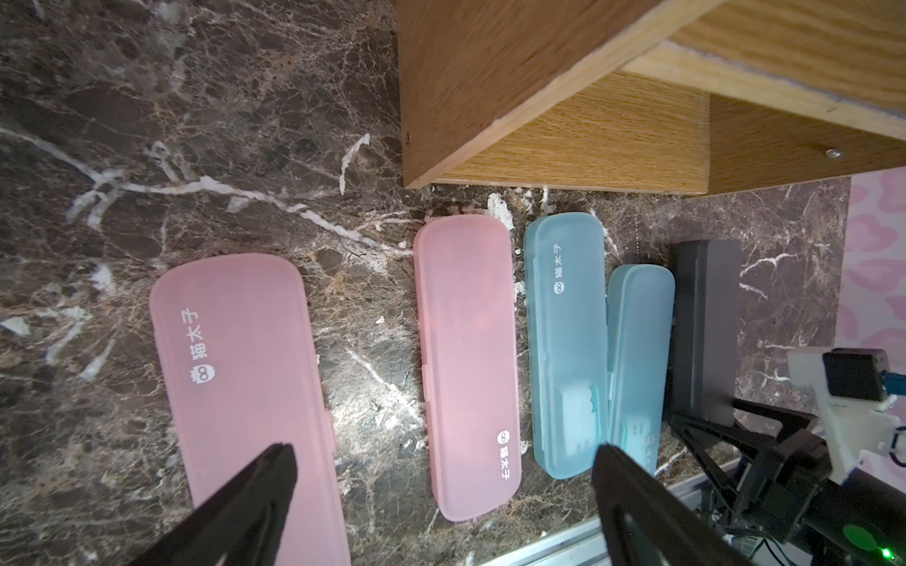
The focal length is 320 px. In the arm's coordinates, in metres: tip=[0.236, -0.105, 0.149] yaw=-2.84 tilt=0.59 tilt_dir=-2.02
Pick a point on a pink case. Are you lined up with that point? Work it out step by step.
Pink case: pixel (243, 386)
Spot straight below the gripper: (360, 349)
Error right in the picture ≈ -0.068 m
Error up in the picture ≈ -0.008 m
Picture right, in the arm's axes = (cos(yaw), sin(yaw)) = (cos(-2.84), sin(-2.84)) = (-0.955, -0.297)
Picture up, in the arm's axes = (-sin(yaw), cos(yaw)) = (0.297, -0.955)
Move = error right × picture right + error up × picture up = -0.068 × (-0.955, -0.297) + (-0.008) × (0.297, -0.955) = (0.063, 0.028) m
Target = tip + move = (0.236, -0.105) + (0.063, 0.028) = (0.299, -0.077) m
Distance to move = √(0.063² + 0.028²) = 0.069 m
Lined up (within 0.02 m)? 0.069 ≥ 0.02, so no
